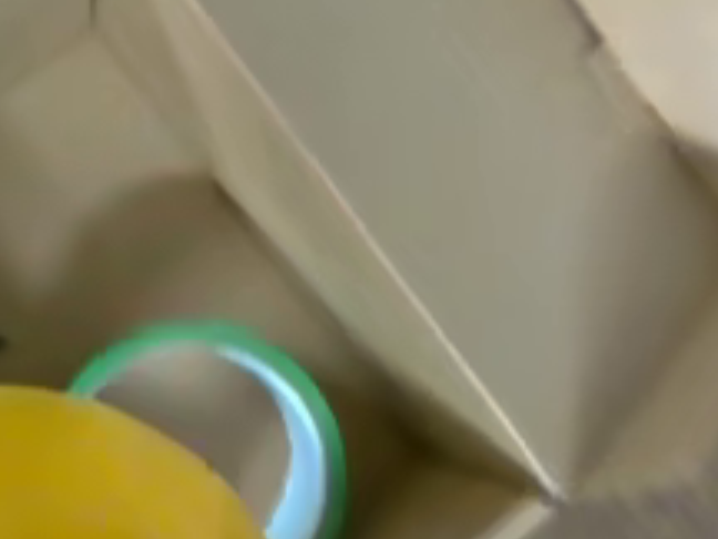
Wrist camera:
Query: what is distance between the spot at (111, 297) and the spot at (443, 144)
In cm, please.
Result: 12.5 cm
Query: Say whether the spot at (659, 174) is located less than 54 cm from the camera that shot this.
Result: yes
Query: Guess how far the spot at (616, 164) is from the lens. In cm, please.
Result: 34.5 cm
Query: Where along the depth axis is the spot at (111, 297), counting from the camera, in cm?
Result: 35.3 cm
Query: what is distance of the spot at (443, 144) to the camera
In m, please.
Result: 0.302 m
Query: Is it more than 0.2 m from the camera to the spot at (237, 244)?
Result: yes
